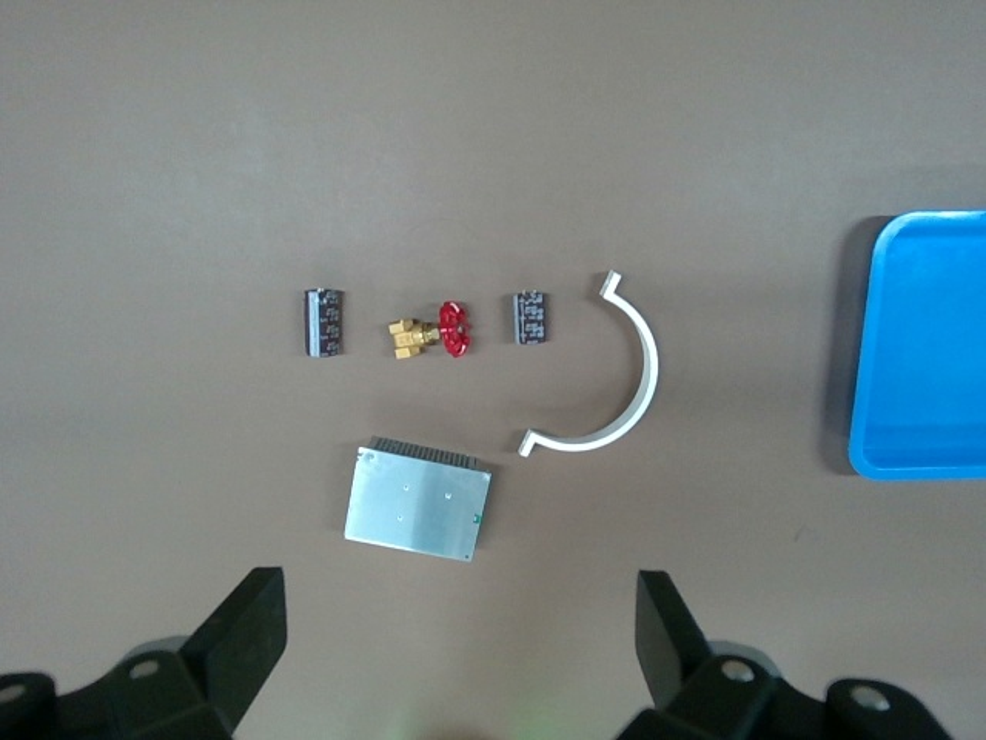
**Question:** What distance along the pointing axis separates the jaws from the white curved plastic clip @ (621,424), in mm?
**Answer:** 422 mm

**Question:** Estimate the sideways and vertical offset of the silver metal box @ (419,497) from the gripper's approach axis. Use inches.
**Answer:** left: 2.6 in; down: 3.6 in

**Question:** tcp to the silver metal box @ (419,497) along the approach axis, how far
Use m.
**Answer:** 0.411 m

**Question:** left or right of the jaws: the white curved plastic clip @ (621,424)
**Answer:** right

